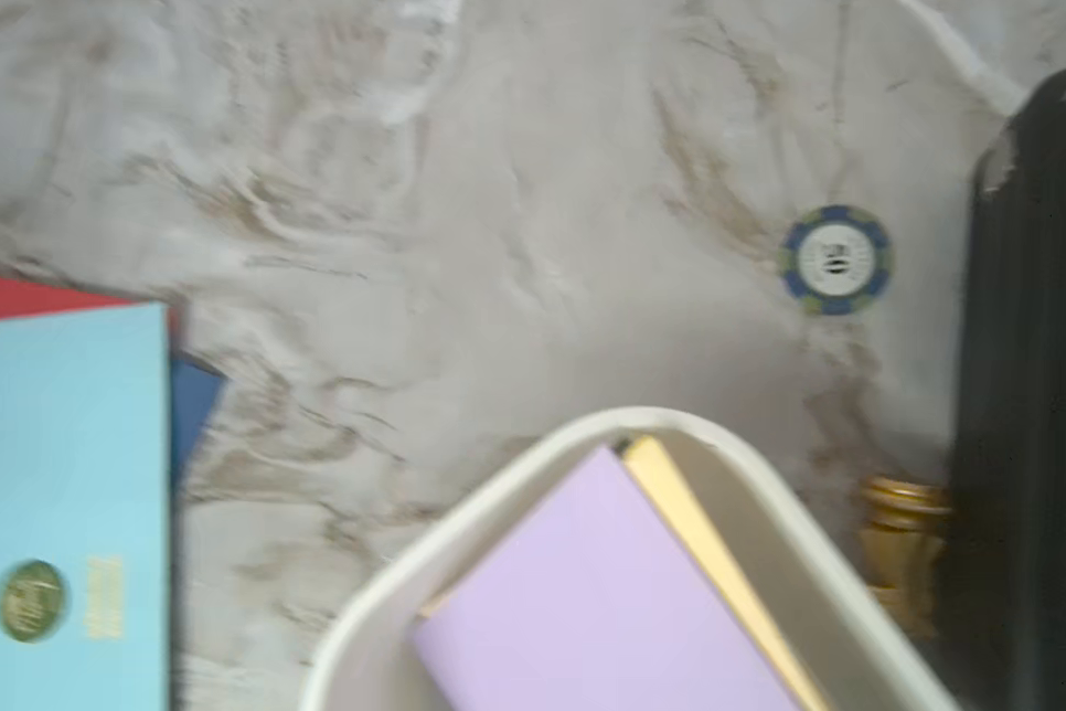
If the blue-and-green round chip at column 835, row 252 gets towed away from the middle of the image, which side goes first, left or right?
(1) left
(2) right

2

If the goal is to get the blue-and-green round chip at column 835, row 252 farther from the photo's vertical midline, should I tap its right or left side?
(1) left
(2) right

1

